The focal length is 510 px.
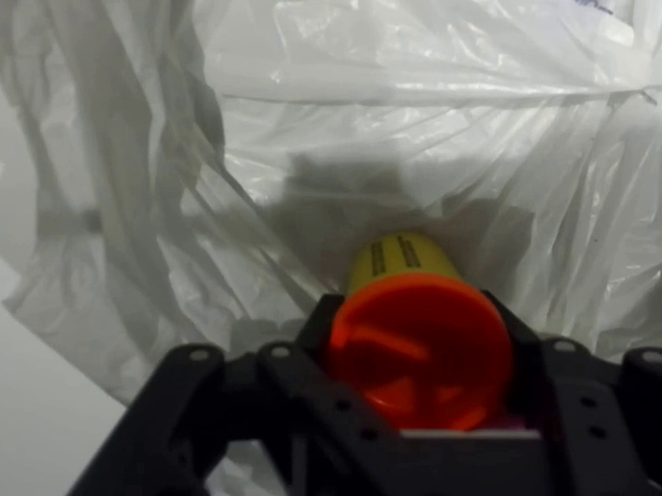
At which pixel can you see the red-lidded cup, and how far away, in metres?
[420,348], 0.137 metres

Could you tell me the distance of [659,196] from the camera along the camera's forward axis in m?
0.164

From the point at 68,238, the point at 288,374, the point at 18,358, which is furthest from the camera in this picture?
the point at 18,358

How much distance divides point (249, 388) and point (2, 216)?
16.2 centimetres

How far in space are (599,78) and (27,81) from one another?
18.4cm

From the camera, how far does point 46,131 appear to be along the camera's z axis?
0.180 m

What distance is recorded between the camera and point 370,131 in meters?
0.167

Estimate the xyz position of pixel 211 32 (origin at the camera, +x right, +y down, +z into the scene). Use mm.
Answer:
(-37, -68, 158)

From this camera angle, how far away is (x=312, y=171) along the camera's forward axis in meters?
0.173

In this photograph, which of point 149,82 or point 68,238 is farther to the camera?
point 68,238

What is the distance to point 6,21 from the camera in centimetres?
17.0

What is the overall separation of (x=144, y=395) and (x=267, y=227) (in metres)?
0.089

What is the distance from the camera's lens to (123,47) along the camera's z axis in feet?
0.533

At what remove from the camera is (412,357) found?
13.8 centimetres

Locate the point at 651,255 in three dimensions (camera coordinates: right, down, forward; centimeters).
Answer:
(10.5, 0.2, 17.1)

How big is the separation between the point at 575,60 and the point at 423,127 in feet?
0.149

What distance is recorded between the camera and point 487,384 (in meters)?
0.136

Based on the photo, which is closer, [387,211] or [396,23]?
[396,23]
